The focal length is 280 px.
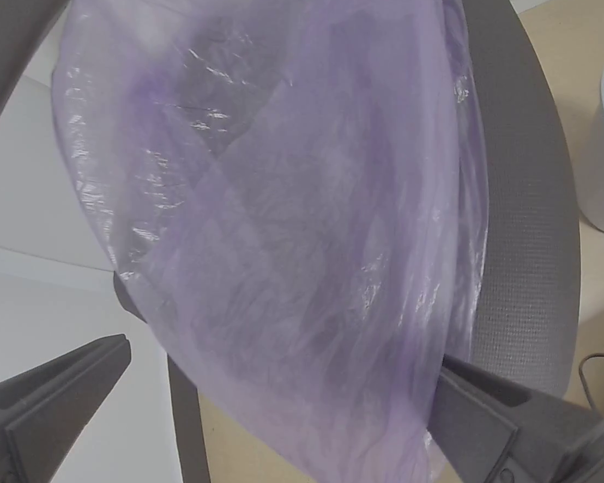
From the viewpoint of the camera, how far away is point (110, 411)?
1.641 ft

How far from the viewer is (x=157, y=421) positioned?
1.989 feet

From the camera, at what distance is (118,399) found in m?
0.527

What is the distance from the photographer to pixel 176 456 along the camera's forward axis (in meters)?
0.612

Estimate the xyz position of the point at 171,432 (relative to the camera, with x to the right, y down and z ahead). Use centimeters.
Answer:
(-32.1, 51.7, 62.8)

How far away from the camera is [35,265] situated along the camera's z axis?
0.242 m

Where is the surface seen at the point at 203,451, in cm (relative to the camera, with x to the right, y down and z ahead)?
(-25.3, 61.0, 68.1)

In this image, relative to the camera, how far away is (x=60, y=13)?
0.190 metres

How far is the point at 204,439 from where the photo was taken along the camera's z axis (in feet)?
2.298

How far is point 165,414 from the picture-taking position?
2.079 ft

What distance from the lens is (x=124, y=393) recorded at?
54.8 cm

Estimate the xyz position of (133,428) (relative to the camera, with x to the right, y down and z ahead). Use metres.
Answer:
(-0.377, 0.462, 0.539)

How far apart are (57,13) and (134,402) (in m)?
0.776
